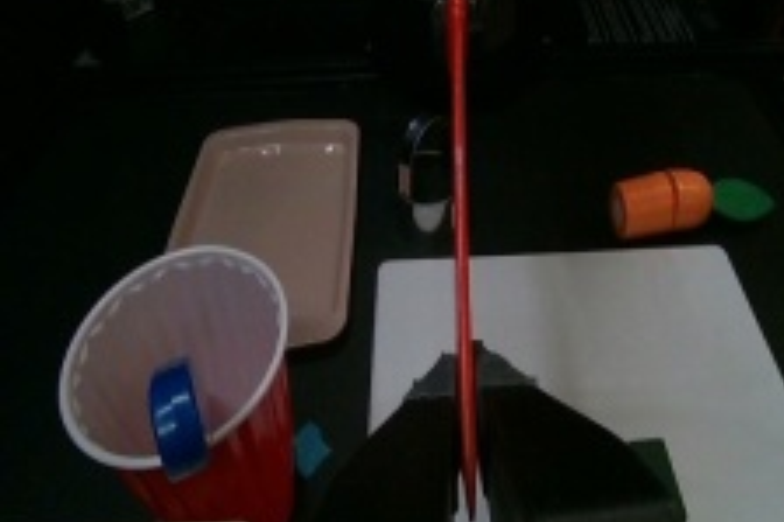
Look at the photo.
wondering how long the orange toy is
In mm, please.
Answer: 84mm.
whats closer to the camera the orange toy or the pink tray
Answer: The orange toy.
